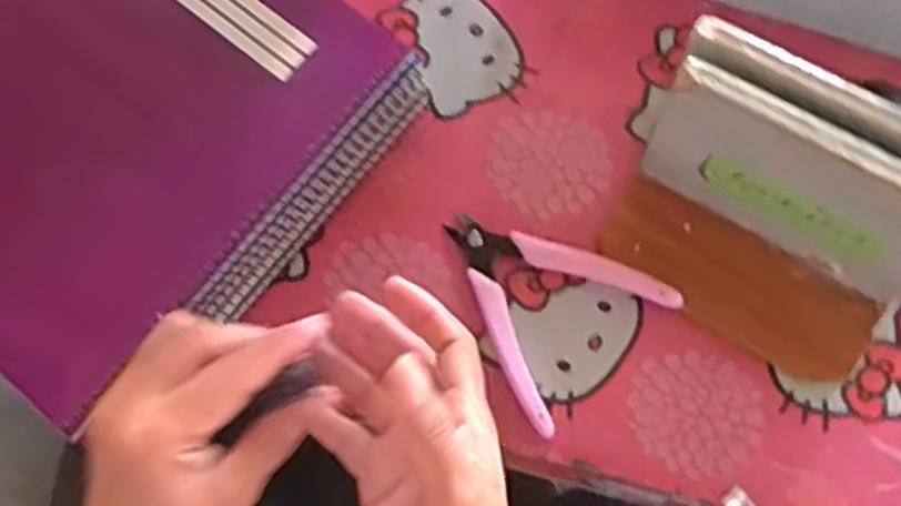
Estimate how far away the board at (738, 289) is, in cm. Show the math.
Edges: (609, 214), (861, 355)
Real size parallel to the image plane ≈ 15.3 cm
Size in the image = √((861 − 609)² + (355 − 214)²) = 289 px
Focal length ≈ 860 px
Depth = focal length × real size / size in the image = 860 × 15.3 / 289 = 45.5 cm
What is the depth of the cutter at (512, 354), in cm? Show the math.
Edges: (444, 226), (682, 304)
Real size parallel to the image plane ≈ 13.3 cm
Size in the image = √((682 − 444)² + (304 − 226)²) = 250 px
Depth = focal length × real size / size in the image = 860 × 13.3 / 250 = 45.8 cm
